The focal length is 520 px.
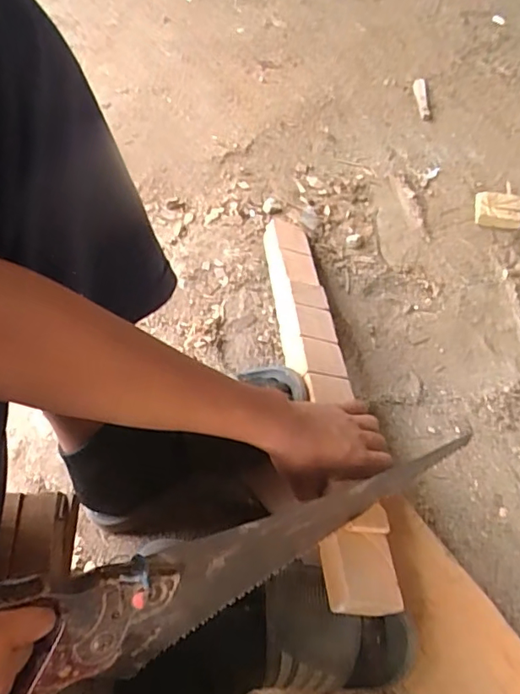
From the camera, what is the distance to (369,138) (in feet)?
2.899

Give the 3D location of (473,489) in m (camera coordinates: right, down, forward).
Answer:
(0.244, 0.162, 0.589)

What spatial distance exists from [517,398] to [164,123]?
0.721m

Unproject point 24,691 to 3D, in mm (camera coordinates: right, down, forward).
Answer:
(-138, 201, 299)

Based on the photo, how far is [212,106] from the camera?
0.939 meters

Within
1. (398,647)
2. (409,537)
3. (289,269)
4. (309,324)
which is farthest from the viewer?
(289,269)

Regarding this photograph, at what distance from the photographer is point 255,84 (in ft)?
3.150

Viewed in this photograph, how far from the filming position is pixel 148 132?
2.996 ft

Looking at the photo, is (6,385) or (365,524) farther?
(365,524)

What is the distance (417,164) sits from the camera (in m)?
0.850

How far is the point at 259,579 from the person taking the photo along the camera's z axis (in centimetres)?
39.6

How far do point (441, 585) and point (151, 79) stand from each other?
0.943 m

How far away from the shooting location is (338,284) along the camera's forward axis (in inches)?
28.66

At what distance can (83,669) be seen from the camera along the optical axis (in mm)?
316

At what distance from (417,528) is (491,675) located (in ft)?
0.427

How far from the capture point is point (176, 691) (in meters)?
0.408

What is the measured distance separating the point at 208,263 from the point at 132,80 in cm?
47.0

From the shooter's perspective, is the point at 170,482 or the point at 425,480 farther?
the point at 425,480

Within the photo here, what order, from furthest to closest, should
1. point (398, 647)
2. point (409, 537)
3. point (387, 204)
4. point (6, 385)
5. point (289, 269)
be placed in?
1. point (387, 204)
2. point (289, 269)
3. point (409, 537)
4. point (398, 647)
5. point (6, 385)

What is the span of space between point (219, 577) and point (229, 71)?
91.2 centimetres

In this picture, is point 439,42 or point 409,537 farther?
point 439,42

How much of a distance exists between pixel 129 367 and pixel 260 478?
263 millimetres

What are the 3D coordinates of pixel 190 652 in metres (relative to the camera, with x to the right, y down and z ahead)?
(-0.058, 0.255, 0.428)
